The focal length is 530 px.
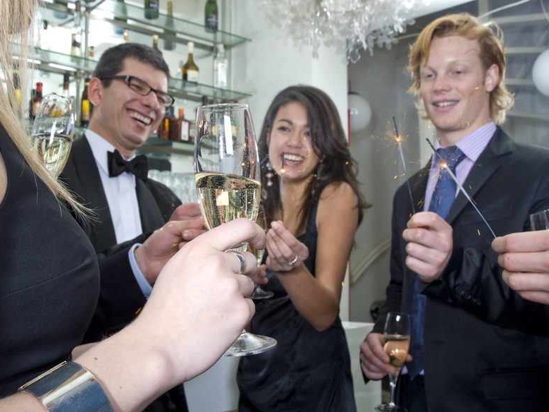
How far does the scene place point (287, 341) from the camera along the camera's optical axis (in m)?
1.81

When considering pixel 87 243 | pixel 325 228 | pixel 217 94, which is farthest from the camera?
pixel 217 94

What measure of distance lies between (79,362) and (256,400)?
138 centimetres

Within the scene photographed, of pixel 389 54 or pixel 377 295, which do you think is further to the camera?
pixel 377 295

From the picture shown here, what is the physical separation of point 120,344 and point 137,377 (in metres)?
0.04

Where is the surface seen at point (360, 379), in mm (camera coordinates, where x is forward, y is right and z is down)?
(2982, 480, 974)

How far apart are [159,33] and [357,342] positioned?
2812 mm

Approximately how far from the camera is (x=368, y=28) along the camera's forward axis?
2955 millimetres

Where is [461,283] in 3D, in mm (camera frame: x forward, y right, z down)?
(1302, 453, 189)

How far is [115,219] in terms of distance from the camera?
2431 millimetres

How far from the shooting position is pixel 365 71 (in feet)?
13.6

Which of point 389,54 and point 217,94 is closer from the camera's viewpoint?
point 389,54

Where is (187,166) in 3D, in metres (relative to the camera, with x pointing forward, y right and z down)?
(4.29, -0.72, -0.32)

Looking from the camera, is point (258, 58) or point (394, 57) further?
point (258, 58)

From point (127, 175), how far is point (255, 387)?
1278 millimetres

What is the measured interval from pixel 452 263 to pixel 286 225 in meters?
0.54

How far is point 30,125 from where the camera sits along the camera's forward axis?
1.43m

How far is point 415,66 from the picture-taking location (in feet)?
5.51

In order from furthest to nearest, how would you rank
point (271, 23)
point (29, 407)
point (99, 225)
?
point (271, 23) > point (99, 225) > point (29, 407)

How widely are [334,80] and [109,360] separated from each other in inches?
147

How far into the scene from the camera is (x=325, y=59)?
401 cm

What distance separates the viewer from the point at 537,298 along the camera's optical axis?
98cm

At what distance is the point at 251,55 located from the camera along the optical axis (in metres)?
4.39
